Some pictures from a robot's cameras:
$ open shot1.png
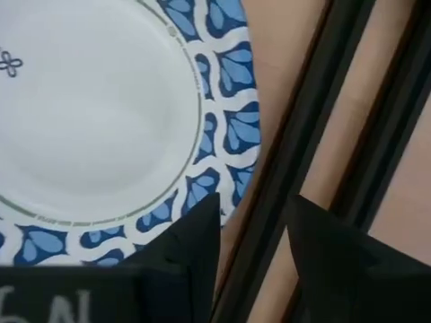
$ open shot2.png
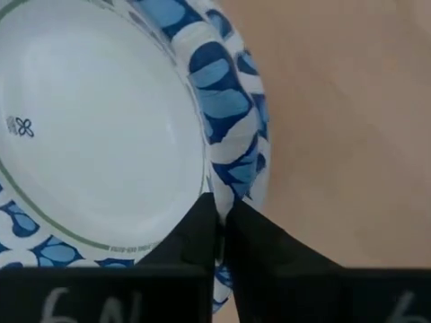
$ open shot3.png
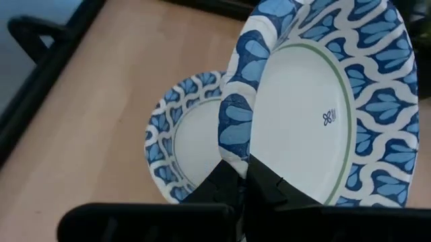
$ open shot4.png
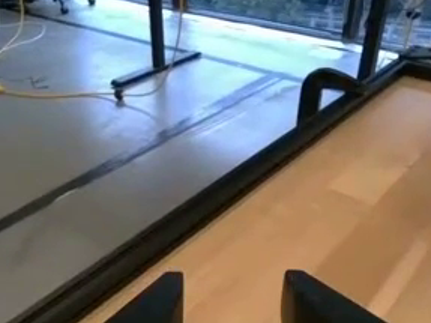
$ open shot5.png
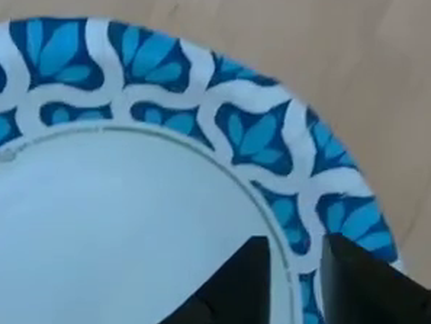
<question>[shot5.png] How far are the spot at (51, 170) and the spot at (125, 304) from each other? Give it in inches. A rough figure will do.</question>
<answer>Roughly 2 inches.</answer>
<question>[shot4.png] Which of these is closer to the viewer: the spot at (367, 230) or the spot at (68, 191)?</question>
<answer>The spot at (367, 230).</answer>
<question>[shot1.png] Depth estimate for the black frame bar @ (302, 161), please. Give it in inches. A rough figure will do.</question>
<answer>Roughly 7 inches.</answer>
